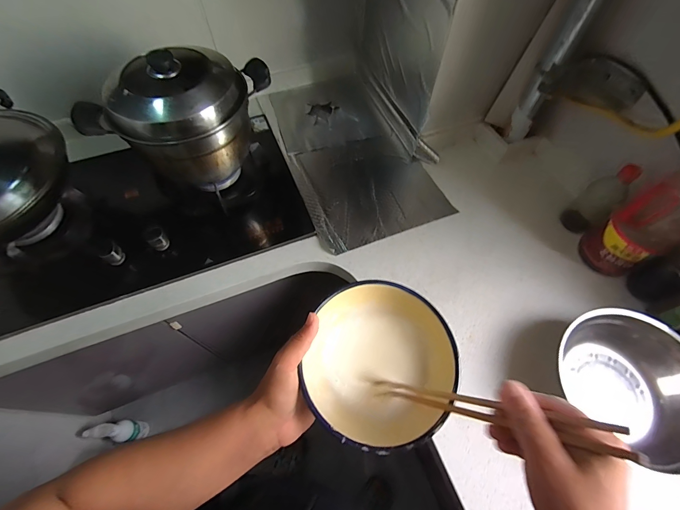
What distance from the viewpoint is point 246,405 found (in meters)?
0.323

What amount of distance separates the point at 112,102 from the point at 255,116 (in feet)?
1.358

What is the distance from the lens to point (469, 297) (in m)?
0.695

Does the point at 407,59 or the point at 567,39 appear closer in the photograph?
the point at 567,39

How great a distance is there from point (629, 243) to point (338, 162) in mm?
665

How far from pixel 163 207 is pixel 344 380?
0.706m

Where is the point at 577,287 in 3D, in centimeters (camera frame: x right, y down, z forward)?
(52.2, 7.1, 71.9)

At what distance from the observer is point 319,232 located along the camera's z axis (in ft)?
2.515

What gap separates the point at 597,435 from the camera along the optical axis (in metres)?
0.239

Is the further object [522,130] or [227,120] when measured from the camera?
[522,130]

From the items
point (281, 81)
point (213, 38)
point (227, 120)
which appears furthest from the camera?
point (281, 81)

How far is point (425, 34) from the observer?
700 mm

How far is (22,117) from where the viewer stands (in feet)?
2.448

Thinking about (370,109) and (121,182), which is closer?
(121,182)

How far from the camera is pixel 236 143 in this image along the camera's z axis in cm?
65.9

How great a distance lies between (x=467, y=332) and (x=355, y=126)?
2.091 ft

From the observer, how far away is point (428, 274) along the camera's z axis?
717 mm

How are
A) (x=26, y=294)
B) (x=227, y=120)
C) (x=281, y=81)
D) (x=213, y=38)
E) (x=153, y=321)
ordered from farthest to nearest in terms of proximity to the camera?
1. (x=281, y=81)
2. (x=213, y=38)
3. (x=26, y=294)
4. (x=153, y=321)
5. (x=227, y=120)

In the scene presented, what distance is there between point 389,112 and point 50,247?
0.924 metres

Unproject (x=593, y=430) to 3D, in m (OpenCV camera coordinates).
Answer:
(0.187, 0.130, 0.241)

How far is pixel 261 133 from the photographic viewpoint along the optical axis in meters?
0.922

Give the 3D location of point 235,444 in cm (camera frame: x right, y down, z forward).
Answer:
(-9.8, 17.9, 31.0)

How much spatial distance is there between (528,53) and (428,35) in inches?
9.77
